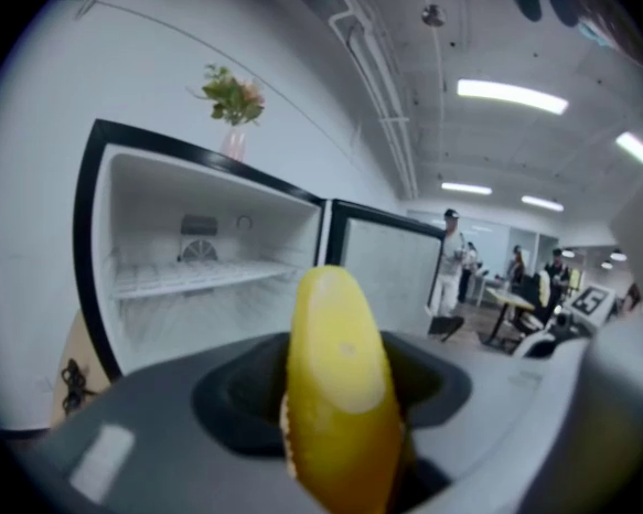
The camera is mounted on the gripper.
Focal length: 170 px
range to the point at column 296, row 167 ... 122 cm
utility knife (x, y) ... not visible
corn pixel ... column 342, row 400
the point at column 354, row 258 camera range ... 40 cm
